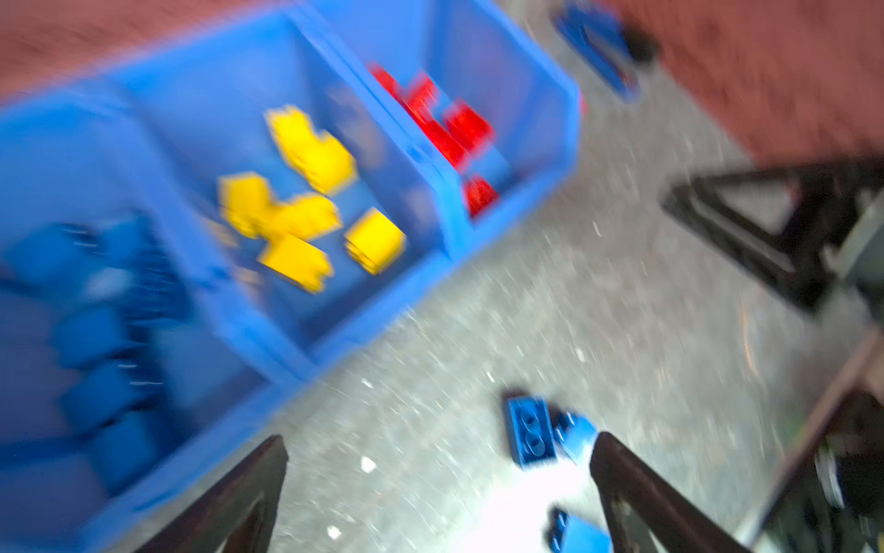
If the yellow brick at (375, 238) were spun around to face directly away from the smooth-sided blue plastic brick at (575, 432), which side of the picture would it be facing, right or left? left
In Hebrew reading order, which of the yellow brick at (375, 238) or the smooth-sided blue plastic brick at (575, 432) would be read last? the yellow brick
